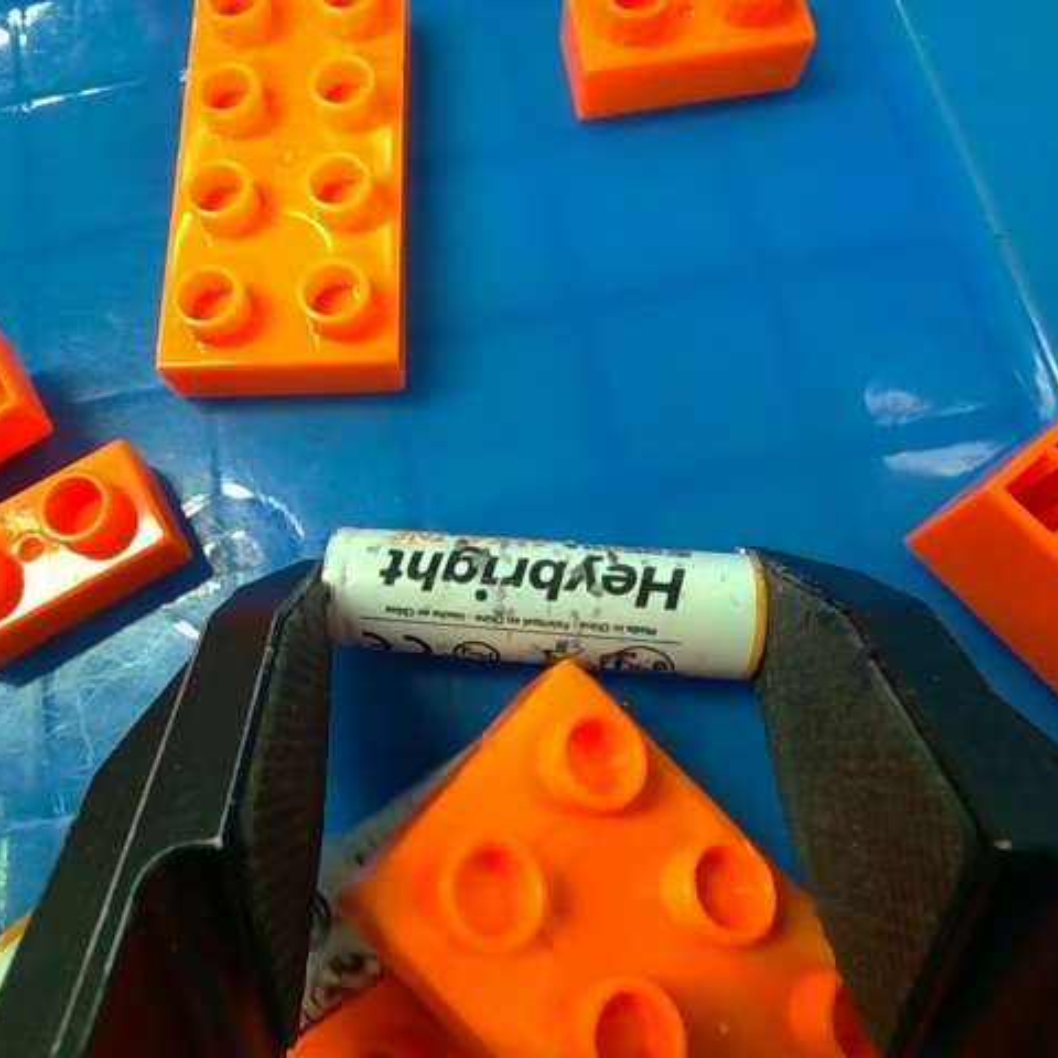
Question: At which pixel can you see an orange block, and how far away, in cm? (Use "None" if it's out of view.)
Answer: 587,849, 8 cm

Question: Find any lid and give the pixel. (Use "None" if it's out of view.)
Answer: None

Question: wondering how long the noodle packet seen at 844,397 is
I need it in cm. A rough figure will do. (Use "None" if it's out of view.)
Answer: None

